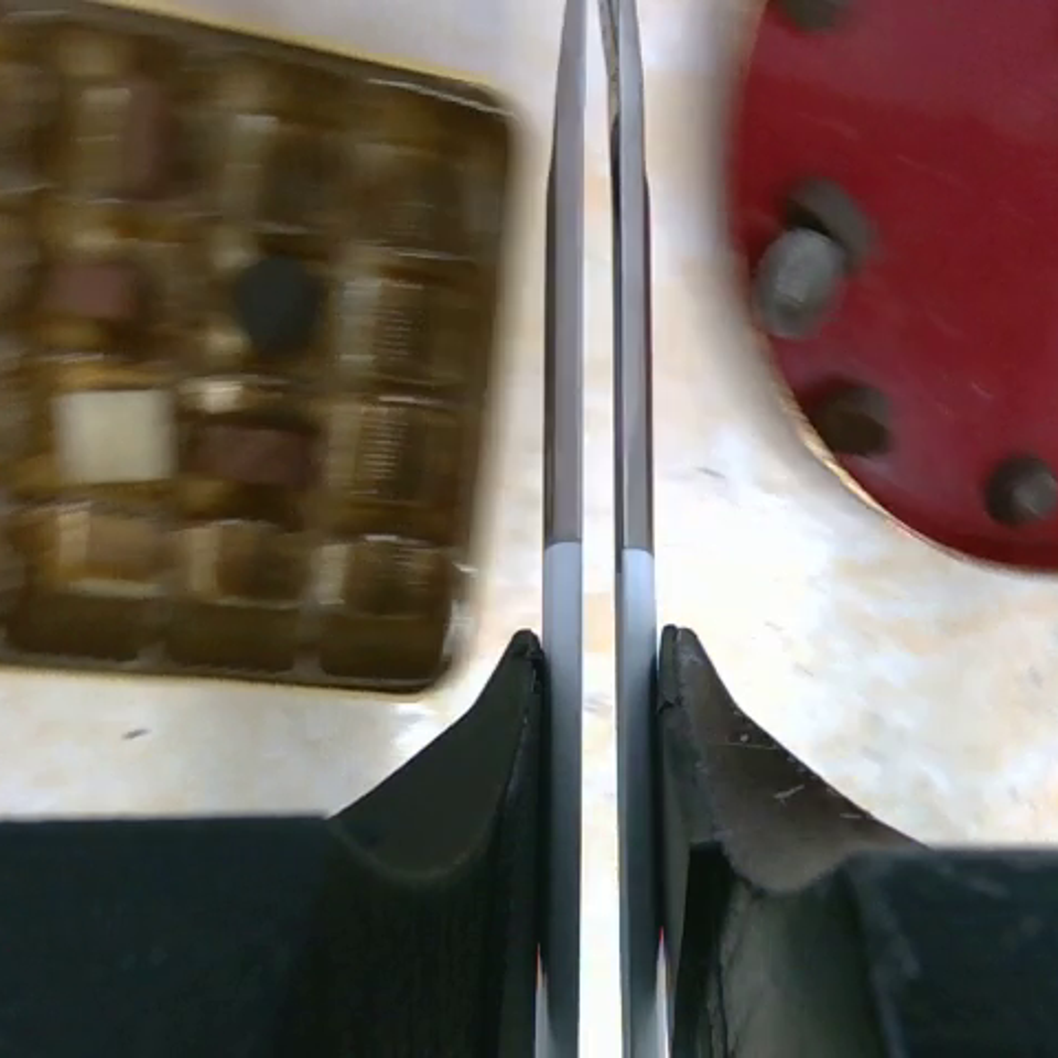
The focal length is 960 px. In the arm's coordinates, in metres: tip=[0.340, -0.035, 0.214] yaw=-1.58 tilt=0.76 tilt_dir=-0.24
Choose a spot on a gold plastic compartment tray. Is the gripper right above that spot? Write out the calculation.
Gold plastic compartment tray: at (128, 494)
Going straight down, the gripper lands at: (489, 513)
Gap right in the picture ≈ -0.112 m
Gap up in the picture ≈ 0.010 m
Picture right, in the arm's axes = (cos(yaw), sin(yaw)) = (cos(-1.58), sin(-1.58)) = (-0.009, -1.000)
Picture up, in the arm's axes = (-sin(yaw), cos(yaw)) = (1.000, -0.009)
Move = gap right * picture right + gap up * picture up = -0.112 * (-0.009, -1.000) + 0.010 * (1.000, -0.009) = (0.011, 0.112) m
Target = tip + move = (0.340, -0.035) + (0.011, 0.112) = (0.351, 0.077) m
Length of the move = sqrt(0.011^2 + 0.112^2) = 0.113 m
Lined up (within 0.02 m)? 0.113 >= 0.02, so no
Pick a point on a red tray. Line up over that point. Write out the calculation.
Red tray: at (979, 111)
Going straight down, the gripper lands at: (489, 513)
Gap right in the picture ≈ 0.181 m
Gap up in the picture ≈ 0.146 m
Picture right, in the arm's axes = (cos(yaw), sin(yaw)) = (cos(-1.58), sin(-1.58)) = (-0.009, -1.000)
Picture up, in the arm's axes = (-sin(yaw), cos(yaw)) = (1.000, -0.009)
Move = gap right * picture right + gap up * picture up = 0.181 * (-0.009, -1.000) + 0.146 * (1.000, -0.009) = (0.144, -0.182) m
Target = tip + move = (0.340, -0.035) + (0.144, -0.182) = (0.484, -0.217) m
Length of the move = sqrt(0.144^2 + (-0.182)^2) = 0.232 m
Lined up already (within 0.02 m)? 0.232 >= 0.02, so no
